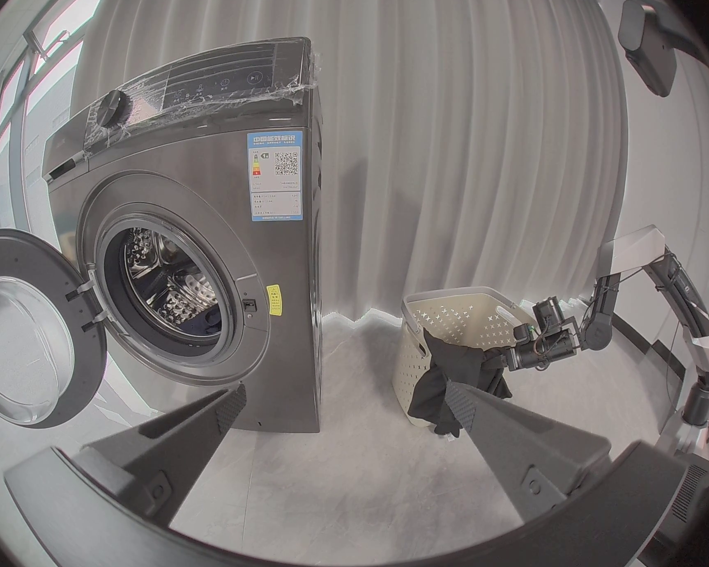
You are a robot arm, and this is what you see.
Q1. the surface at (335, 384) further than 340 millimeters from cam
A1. yes

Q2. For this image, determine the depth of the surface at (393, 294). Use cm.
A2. 103.1 centimeters

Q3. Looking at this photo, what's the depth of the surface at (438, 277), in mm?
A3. 985 millimeters

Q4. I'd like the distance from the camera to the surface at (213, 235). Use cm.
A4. 26.0 centimeters

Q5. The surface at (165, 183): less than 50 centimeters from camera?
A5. yes

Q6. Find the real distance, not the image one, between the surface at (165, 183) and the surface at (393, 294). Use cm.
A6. 95.3 centimeters

